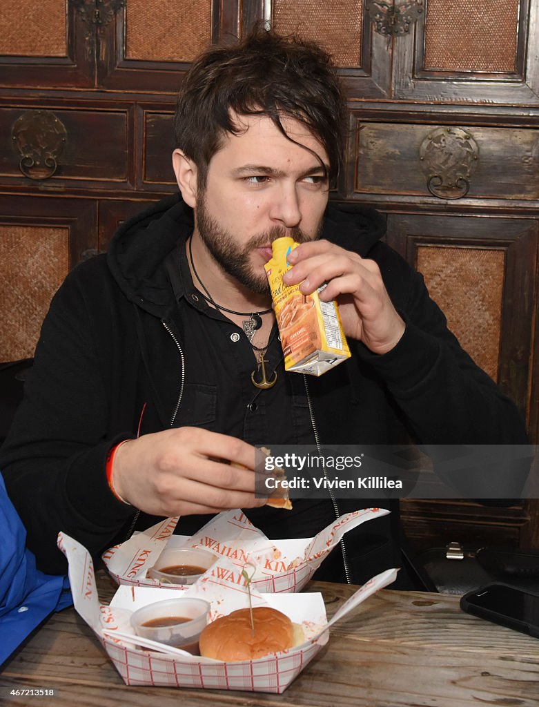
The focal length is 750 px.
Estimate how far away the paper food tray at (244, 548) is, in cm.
91.8
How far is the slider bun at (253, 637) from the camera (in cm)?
76.1
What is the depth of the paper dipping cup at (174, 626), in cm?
77.9
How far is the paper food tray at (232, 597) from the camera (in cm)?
75.5
